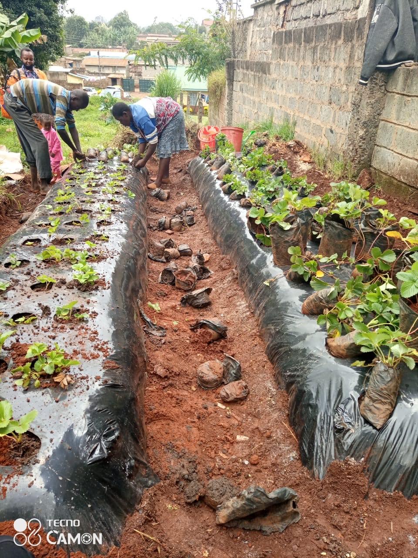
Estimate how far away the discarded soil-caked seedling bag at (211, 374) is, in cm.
277.3
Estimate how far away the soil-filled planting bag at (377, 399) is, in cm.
182.3
